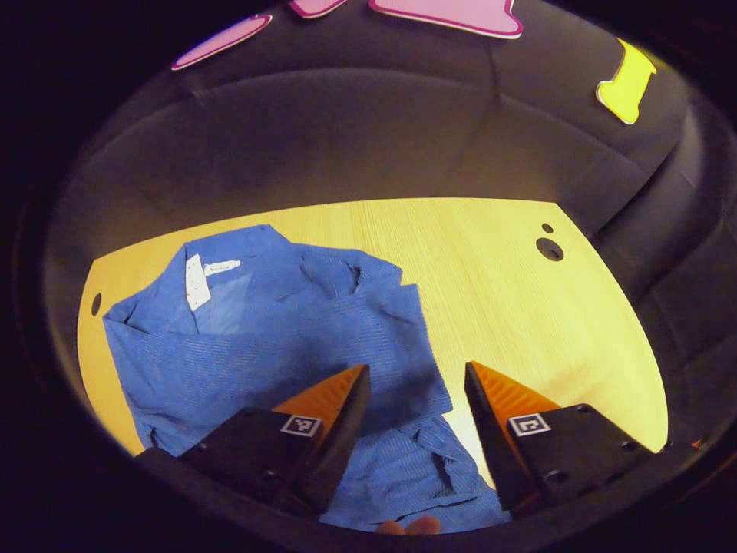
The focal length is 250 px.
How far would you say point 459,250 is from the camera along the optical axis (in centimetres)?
29.9

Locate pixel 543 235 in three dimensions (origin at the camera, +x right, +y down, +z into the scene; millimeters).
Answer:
(287, -82, 326)

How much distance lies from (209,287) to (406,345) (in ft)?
0.76

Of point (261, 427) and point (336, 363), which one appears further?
point (336, 363)

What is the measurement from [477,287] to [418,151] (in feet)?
0.68

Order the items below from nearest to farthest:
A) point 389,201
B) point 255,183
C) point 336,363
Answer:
point 336,363, point 255,183, point 389,201

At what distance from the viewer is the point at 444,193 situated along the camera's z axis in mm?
351

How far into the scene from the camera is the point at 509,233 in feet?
1.06

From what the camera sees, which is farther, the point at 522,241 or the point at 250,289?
the point at 522,241

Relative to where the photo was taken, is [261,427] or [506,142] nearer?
[261,427]

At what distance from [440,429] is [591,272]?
0.36 meters

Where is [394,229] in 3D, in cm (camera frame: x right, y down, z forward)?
(3.4, -7.1, 32.0)

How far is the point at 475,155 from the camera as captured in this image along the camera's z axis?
0.915 feet

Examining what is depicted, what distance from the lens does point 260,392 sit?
19.1 centimetres

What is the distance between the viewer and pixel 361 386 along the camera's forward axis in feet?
0.42

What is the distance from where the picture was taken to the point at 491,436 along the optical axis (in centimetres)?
7.3

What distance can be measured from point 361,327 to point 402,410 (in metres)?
0.10

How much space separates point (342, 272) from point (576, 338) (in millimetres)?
302

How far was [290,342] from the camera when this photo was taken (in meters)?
0.22

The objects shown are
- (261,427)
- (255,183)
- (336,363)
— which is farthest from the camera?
(255,183)

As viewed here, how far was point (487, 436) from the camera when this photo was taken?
7.8 cm

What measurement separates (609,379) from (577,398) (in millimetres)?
75

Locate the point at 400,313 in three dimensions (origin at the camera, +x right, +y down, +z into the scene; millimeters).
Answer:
(31, 42, 240)
